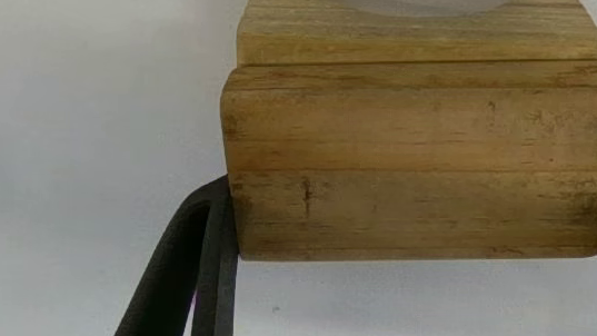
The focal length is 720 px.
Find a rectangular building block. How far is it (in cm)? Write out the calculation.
Pixel: (421, 161)
Edge pixels: (422, 63), (425, 258)
Apparent span = sqrt((425 - 422)^2 + (258 - 63)^2) = 195 px
Actual span: about 3.5 cm
Depth = focal length * actual span / apparent span = 720 * 3.5 / 195 = 12.9 cm
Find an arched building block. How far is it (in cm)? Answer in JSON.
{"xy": [420, 27], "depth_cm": 12.7}
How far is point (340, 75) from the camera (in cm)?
12.2
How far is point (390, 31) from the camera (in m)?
0.125
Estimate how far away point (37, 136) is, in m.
0.151
